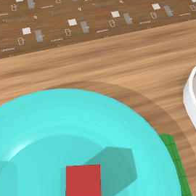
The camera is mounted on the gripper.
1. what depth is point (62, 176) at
26.9 cm.
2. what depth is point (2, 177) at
26.9 cm.
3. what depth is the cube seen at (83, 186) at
23.8 cm.
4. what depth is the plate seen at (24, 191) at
26.3 cm.
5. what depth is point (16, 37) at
133.6 cm.
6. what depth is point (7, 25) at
136.9 cm.
